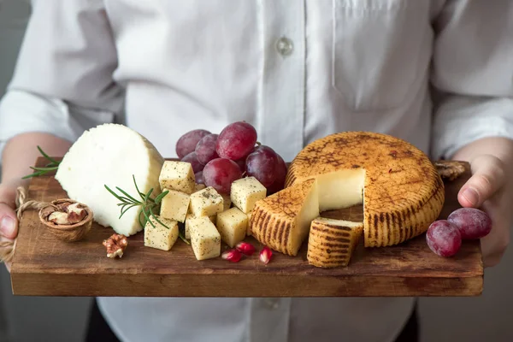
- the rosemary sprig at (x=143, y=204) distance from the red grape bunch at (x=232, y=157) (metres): 0.07
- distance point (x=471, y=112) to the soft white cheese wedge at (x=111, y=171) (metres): 0.34
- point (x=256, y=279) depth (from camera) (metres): 0.63
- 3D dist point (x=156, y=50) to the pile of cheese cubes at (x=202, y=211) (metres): 0.18
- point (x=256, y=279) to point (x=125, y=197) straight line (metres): 0.11
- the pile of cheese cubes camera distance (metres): 0.64
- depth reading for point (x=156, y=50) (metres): 0.76
